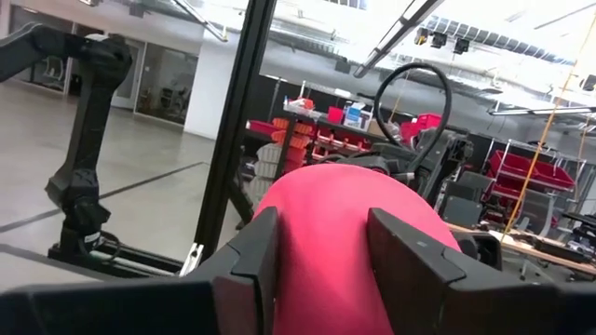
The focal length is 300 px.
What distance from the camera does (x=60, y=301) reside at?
0.114 ft

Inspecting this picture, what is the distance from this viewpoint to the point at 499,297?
0.151 feet

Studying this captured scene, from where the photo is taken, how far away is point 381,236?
3.55 inches

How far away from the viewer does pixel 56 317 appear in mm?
35

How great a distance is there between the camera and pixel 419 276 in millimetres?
69

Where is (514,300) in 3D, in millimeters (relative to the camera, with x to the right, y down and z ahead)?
(31, 19, 43)

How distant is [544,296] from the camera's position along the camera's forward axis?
0.04 metres

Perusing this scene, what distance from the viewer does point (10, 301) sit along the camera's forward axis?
3.4 cm

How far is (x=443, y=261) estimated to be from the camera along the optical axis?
67 mm

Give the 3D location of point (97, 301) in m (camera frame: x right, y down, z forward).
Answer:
(-0.024, 0.016, 0.035)

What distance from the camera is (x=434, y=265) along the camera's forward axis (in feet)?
0.21

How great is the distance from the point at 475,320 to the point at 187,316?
0.05m

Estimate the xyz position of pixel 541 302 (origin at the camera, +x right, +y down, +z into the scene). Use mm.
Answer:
(32, 18, 39)
